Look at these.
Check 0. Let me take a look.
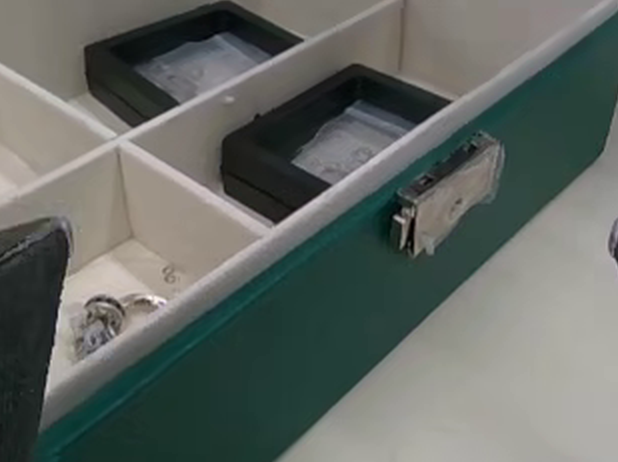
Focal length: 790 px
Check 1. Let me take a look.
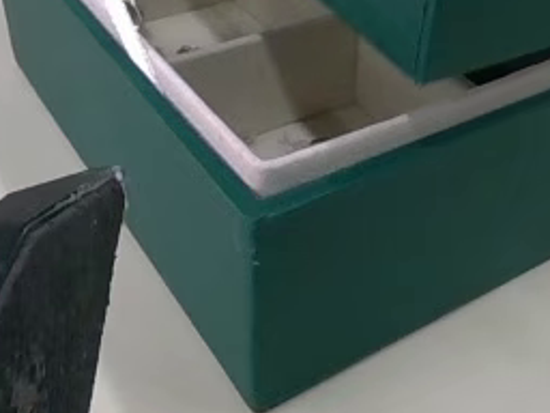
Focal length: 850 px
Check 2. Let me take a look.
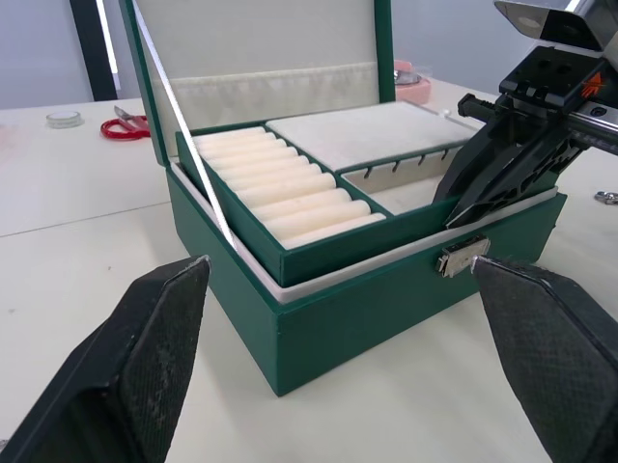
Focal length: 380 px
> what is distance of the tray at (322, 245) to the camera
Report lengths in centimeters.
16.1cm.
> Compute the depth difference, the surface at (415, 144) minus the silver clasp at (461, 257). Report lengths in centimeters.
6.0cm.
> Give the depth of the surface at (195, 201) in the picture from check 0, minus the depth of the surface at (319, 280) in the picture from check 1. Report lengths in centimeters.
3.1cm.
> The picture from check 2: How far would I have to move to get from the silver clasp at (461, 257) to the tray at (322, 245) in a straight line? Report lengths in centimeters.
8.7cm.
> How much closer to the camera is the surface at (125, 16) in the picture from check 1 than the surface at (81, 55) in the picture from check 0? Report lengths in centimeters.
10.0cm.
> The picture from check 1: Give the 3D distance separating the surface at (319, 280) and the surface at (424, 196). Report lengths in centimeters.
2.8cm.
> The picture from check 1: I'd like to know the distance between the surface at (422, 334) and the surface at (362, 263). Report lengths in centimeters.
3.8cm.
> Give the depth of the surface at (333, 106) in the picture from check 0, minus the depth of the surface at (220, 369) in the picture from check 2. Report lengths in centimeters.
7.7cm.
